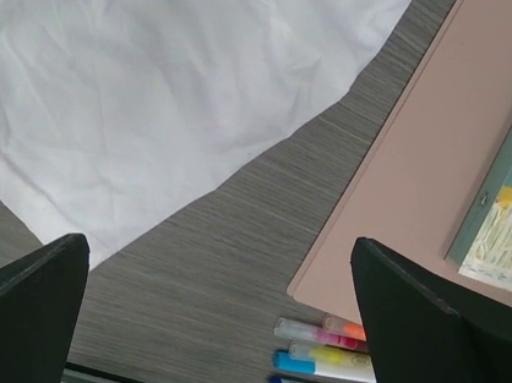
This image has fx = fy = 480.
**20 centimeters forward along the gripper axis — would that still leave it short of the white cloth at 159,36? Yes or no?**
No.

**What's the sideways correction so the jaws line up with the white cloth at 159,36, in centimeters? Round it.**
Left: 3 centimeters.

